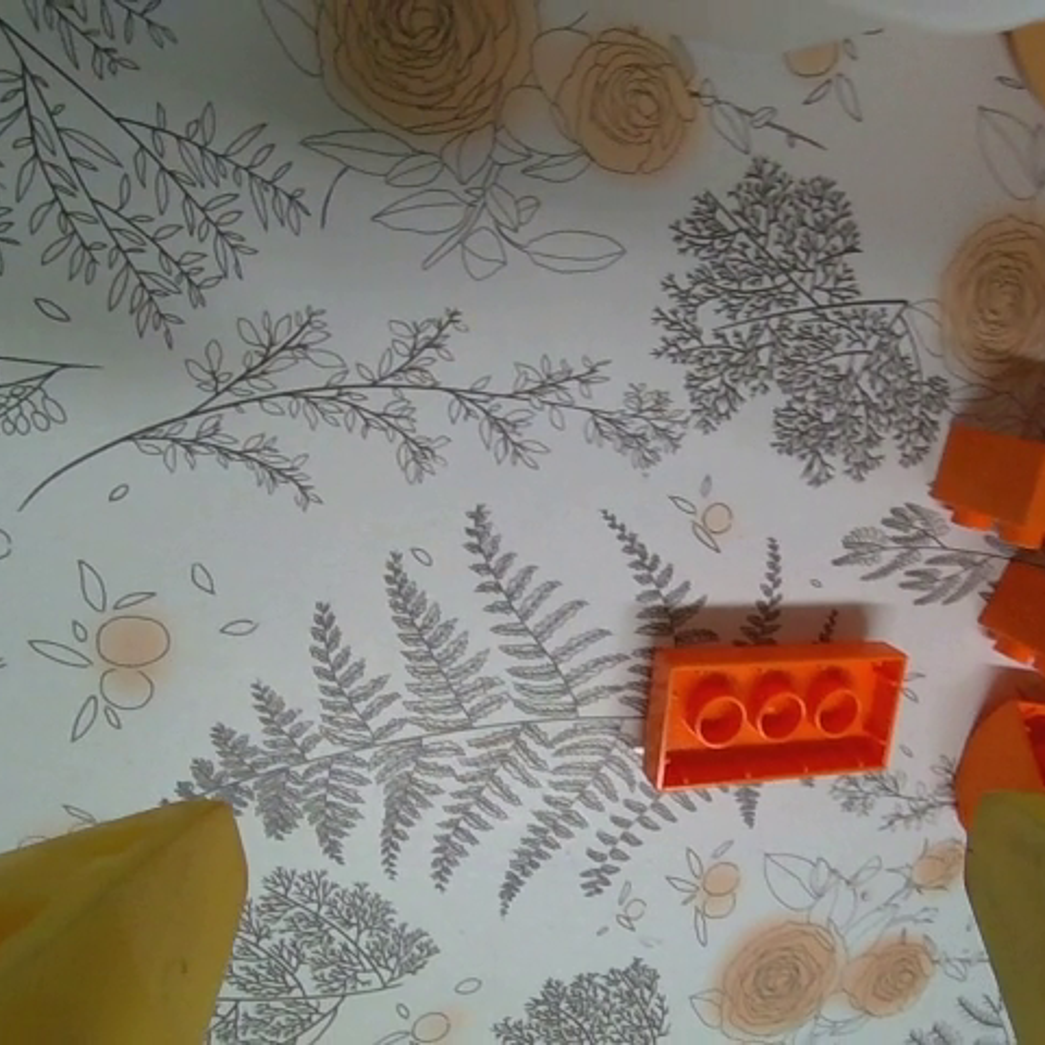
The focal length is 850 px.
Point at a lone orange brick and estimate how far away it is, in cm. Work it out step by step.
Pixel: (773, 715)
Opposite edges: (773, 644), (776, 777)
Size in pixels = sqrt((776 - 773)**2 + (777 - 644)**2) = 133 px
Physical size ~ 3.3 cm
Depth = focal length * physical size / size in pixels = 850 * 3.3 / 133 = 21.1 cm
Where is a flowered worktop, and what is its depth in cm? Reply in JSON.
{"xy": [321, 545], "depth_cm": 17.2}
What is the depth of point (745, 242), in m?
0.183
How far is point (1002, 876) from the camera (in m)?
0.086
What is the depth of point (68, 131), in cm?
14.2
